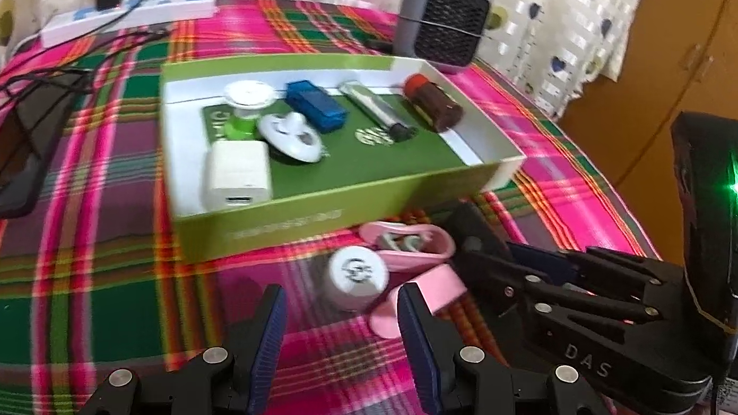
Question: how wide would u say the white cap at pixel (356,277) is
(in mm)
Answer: 30 mm

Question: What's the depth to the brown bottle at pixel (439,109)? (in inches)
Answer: 9.9 in

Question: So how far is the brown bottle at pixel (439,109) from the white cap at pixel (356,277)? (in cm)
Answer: 17.1 cm

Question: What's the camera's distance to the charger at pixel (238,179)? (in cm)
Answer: 15.7 cm

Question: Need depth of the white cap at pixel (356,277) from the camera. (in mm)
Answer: 144 mm

